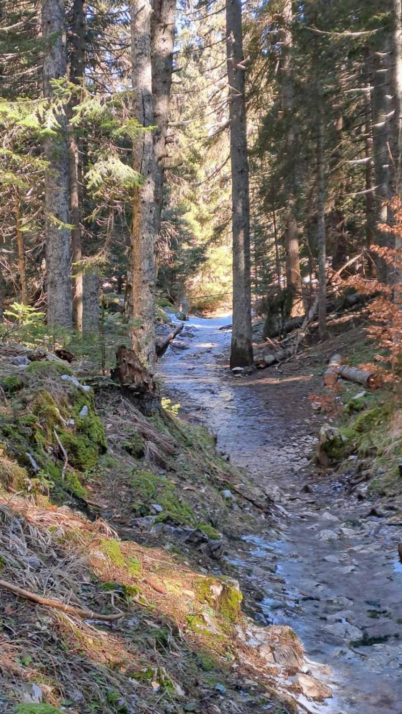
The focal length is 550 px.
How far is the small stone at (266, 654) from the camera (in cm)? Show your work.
Opposite edges: (263, 644), (270, 663)
True size ~ 12.0 cm
Apparent size = sqrt((270 - 263)**2 + (663 - 644)**2) = 20 px
Depth = focal length * true size / apparent size = 550 * 12.0 / 20 = 330.0 cm
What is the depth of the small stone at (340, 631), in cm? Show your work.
Opposite edges: (326, 624), (361, 637)
True size ~ 26.4 cm
Apparent size = sqrt((361 - 326)**2 + (637 - 624)**2) = 37 px
Depth = focal length * true size / apparent size = 550 * 26.4 / 37 = 392.4 cm
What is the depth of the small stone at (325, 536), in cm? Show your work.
Opposite edges: (317, 533), (337, 537)
True size ~ 21.3 cm
Apparent size = sqrt((337 - 317)**2 + (537 - 533)**2) = 20 px
Depth = focal length * true size / apparent size = 550 * 21.3 / 20 = 585.8 cm
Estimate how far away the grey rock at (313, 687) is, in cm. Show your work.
Opposite edges: (296, 675), (332, 697)
True size ~ 23.7 cm
Apparent size = sqrt((332 - 296)**2 + (697 - 675)**2) = 42 px
Depth = focal length * true size / apparent size = 550 * 23.7 / 42 = 310.4 cm
